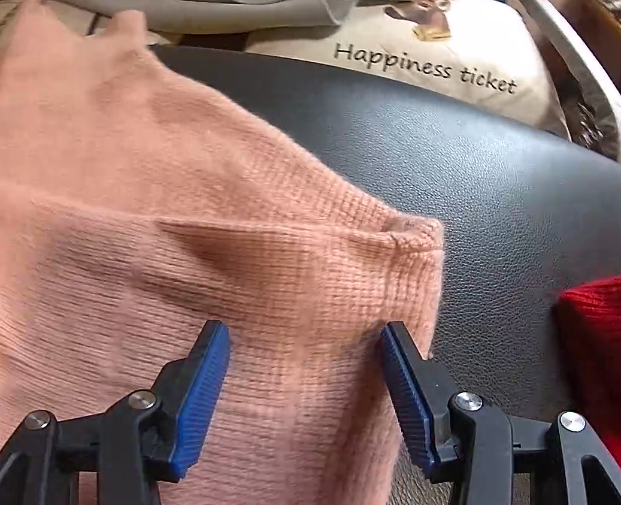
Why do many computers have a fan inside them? The fan moves air over the hot parts to stop them from overheating.
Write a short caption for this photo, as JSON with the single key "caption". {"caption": "A two-fingered gripper over a folded salmon-pink knit, with a printed cushion behind it"}
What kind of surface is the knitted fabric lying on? A black, leather-like surface
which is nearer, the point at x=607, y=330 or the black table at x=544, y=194 The point at x=607, y=330
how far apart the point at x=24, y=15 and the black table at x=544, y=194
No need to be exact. 39 centimetres
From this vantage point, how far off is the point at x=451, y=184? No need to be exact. 20 centimetres
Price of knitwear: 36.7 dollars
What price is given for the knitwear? 36.7 dollars
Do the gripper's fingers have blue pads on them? Yes, they do.
